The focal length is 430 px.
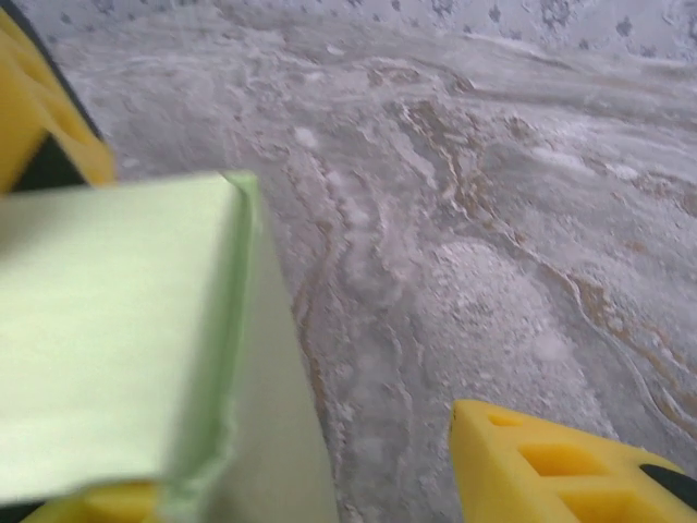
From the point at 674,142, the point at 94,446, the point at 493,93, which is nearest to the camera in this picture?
the point at 94,446

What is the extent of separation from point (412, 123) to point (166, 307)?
0.271m

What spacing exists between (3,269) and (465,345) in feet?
0.452

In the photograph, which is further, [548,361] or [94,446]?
[548,361]

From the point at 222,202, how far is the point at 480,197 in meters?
0.188

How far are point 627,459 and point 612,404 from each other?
8.2 cm

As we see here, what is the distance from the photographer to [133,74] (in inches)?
15.76

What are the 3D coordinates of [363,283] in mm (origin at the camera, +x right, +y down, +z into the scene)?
(6, 9, 180)

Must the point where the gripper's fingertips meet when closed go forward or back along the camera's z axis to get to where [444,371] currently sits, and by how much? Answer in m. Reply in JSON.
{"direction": "forward", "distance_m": 0.054}

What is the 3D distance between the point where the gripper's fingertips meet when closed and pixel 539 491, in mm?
44

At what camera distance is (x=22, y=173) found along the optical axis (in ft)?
0.232

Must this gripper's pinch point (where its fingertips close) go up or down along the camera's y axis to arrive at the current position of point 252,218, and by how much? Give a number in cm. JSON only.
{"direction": "up", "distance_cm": 4.1}

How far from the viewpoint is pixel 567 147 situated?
251 mm

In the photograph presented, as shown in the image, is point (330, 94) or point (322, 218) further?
point (330, 94)

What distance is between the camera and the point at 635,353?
14.7 centimetres

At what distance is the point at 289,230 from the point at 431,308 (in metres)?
0.082

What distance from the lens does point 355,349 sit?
0.511 ft

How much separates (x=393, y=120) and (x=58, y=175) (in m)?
0.248

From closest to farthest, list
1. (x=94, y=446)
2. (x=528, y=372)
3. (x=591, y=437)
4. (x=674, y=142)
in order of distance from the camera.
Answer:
(x=94, y=446) → (x=591, y=437) → (x=528, y=372) → (x=674, y=142)

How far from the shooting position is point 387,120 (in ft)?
0.959

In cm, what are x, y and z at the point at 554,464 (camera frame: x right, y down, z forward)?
(3.5, 3.5, 7.2)

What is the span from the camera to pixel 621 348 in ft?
0.488

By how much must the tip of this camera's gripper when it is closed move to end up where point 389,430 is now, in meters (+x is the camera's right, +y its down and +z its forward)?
(0.011, 0.017, 0.039)

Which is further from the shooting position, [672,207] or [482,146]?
[482,146]

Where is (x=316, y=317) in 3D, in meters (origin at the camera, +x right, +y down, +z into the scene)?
(-0.013, 0.022, 0.168)

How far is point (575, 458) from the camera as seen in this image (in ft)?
0.227

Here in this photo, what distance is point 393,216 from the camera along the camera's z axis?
21.3 centimetres
